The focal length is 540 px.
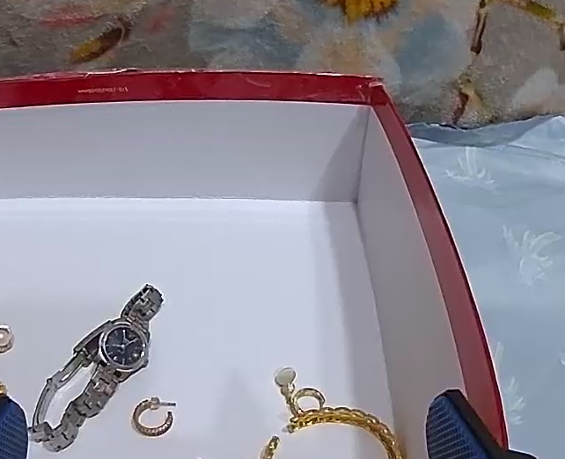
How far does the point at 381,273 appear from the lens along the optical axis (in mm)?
283

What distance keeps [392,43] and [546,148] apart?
156mm

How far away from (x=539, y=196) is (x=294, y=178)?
0.622 feet

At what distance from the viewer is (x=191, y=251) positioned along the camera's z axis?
0.314 meters

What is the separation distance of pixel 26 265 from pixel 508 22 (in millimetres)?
387

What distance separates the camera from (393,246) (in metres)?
0.262

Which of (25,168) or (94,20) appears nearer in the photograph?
(25,168)

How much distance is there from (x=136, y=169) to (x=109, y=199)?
0.032 metres

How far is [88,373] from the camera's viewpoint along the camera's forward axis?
242 mm

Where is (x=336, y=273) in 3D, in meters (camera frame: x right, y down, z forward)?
(0.031, 0.025, 0.307)

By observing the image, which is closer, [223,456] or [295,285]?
[223,456]

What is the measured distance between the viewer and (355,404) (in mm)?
240

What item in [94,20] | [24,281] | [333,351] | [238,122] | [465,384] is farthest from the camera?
[94,20]

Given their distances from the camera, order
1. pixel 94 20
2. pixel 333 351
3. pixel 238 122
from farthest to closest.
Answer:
pixel 94 20 → pixel 238 122 → pixel 333 351

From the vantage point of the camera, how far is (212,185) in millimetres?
344

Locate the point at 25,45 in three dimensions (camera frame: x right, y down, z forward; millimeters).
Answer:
(-194, -145, 370)

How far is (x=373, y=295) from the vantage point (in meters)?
0.294

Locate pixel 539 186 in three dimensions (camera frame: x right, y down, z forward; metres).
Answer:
(0.198, -0.034, 0.385)

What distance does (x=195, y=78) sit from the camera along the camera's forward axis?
0.302 meters

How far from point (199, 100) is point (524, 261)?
229 mm

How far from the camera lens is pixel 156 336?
0.264 metres

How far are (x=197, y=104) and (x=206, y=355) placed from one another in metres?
0.144

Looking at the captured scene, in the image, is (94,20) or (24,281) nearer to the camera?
(24,281)
